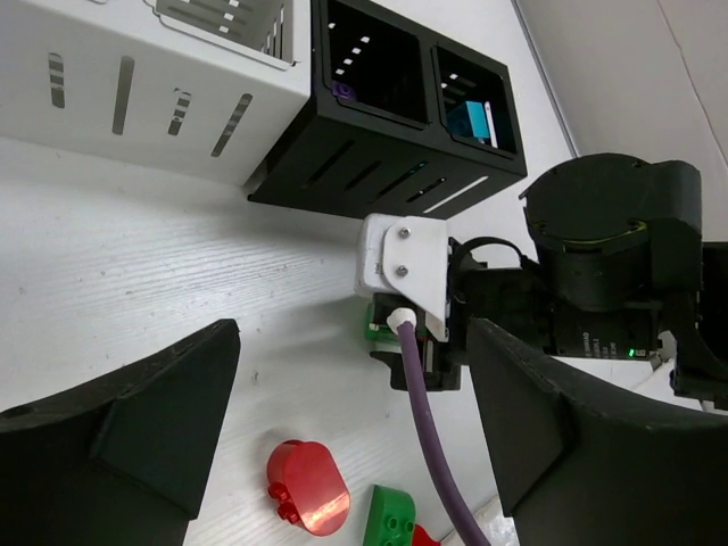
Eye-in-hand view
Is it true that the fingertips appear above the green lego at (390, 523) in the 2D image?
yes
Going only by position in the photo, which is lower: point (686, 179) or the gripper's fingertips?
the gripper's fingertips
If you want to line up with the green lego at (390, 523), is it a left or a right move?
right
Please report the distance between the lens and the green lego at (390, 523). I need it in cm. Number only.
33.6
